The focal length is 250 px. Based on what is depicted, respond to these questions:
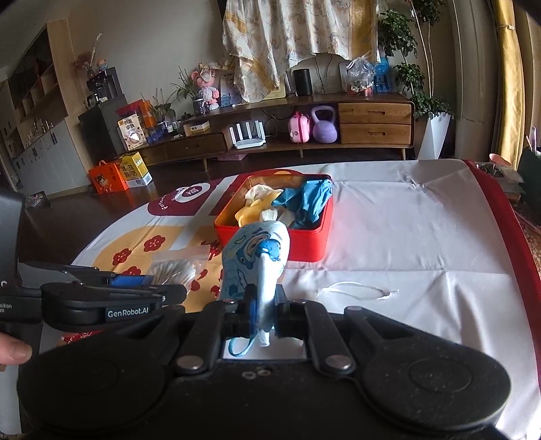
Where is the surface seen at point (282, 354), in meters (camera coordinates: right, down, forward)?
(0.020, 0.145, 0.272)

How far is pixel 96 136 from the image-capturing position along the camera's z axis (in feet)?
6.48

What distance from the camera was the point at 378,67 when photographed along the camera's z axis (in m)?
1.34

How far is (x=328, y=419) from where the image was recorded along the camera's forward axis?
0.04 m

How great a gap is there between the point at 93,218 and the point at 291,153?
178.9 cm

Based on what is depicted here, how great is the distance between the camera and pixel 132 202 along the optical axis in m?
1.88

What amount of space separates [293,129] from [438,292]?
5.062ft

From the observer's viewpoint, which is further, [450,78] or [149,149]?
[149,149]

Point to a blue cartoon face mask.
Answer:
(253, 257)

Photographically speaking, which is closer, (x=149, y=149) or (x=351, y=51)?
(x=351, y=51)

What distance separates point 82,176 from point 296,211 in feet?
10.09

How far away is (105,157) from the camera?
2117mm

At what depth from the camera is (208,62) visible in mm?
1659

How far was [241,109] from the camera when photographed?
5.278ft

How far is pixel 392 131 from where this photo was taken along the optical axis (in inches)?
55.08

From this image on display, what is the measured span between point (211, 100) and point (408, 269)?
1.96 meters

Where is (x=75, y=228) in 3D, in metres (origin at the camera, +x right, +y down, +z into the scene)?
(-1.671, -0.015, 1.758)

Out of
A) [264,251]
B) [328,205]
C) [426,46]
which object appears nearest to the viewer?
[264,251]
